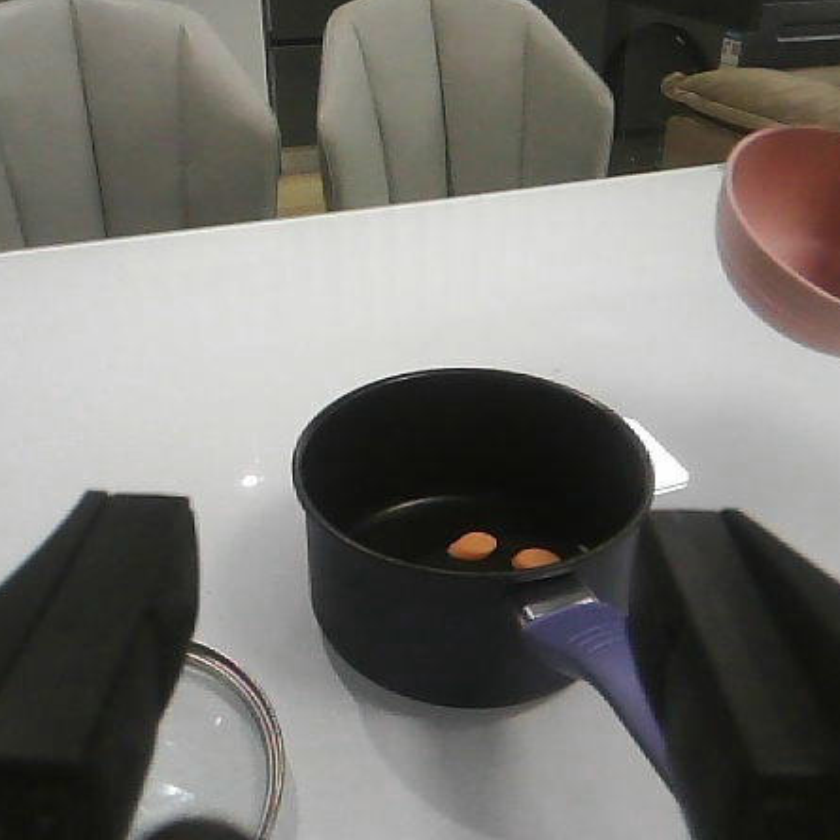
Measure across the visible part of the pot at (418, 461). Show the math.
Actual size ≈ 17.3 cm
Opposite edges: (468, 368), (483, 707)
Size in the image = √((483 − 468)² + (707 − 368)²) = 339 px
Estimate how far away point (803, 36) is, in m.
2.037
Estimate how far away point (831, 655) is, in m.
0.083
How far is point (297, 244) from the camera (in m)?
0.909
